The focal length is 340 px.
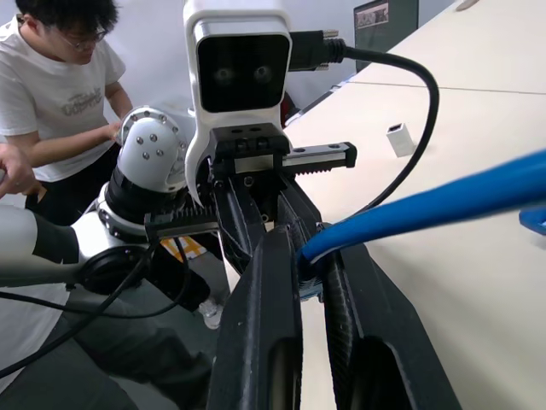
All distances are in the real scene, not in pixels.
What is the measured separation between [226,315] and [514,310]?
215 mm

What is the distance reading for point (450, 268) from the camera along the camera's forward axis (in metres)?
0.245

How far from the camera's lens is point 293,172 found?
0.560ft

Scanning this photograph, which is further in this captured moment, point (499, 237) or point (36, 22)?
point (36, 22)

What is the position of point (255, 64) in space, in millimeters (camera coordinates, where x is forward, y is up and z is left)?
(141, 59, 5)

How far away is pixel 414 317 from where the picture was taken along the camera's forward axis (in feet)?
0.206

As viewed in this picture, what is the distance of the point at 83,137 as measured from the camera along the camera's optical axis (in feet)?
3.101

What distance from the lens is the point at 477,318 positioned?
8.35 inches

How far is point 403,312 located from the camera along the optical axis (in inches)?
2.48

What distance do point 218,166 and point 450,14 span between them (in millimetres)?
706

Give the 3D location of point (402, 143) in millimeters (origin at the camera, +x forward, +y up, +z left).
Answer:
(362, 68, -145)

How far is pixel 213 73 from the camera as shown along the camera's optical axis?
139mm

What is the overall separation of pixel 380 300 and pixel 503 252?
22.0 cm

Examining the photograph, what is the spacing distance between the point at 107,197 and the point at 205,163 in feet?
0.502

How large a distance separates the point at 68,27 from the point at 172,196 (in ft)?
2.824

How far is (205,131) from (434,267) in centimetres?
19.8

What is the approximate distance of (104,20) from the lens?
877 millimetres

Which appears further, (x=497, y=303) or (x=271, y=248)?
(x=497, y=303)

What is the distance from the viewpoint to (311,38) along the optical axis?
149 millimetres

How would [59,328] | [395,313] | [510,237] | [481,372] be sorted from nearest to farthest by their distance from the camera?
1. [395,313]
2. [481,372]
3. [510,237]
4. [59,328]

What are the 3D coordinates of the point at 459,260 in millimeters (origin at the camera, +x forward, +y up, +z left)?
(245, -41, -140)

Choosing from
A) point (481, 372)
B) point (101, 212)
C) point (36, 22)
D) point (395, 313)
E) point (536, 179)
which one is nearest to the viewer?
point (536, 179)

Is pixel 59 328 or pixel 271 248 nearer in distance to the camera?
pixel 271 248
